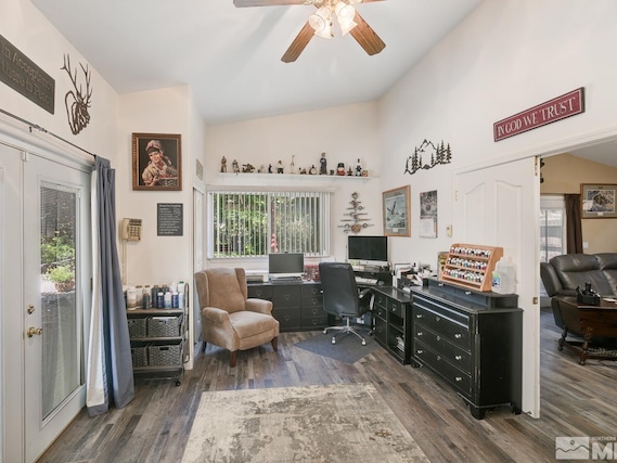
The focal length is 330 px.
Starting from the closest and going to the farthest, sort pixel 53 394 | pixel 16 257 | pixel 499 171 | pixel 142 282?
pixel 16 257 < pixel 53 394 < pixel 499 171 < pixel 142 282

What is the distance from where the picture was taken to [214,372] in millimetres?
3351

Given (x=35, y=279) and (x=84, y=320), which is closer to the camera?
(x=35, y=279)

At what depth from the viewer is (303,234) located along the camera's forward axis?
16.9 ft

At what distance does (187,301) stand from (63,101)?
2.04 metres

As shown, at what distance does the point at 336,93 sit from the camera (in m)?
4.55

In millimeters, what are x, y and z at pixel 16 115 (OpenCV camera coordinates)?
(-1650, -655, 1818)

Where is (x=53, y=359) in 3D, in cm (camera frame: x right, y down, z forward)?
(-181, 91, 229)

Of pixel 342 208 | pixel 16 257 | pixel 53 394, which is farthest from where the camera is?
pixel 342 208

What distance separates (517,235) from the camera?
2.63m

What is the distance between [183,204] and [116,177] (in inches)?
27.1

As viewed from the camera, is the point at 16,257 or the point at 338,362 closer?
the point at 16,257

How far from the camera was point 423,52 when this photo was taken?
12.5 ft

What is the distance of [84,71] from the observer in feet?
8.44

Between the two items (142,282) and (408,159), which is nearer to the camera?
(142,282)

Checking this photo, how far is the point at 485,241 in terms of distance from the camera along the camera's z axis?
2.98 m

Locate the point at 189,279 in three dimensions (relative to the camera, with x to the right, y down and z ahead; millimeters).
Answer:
(-1250, 501, 3399)

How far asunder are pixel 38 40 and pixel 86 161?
0.85 metres

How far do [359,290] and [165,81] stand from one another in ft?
11.0

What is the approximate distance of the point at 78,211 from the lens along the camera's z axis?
2584 mm

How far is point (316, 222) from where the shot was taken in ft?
17.0

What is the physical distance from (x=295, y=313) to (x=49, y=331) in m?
2.96

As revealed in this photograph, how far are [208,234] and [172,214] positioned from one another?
148 cm
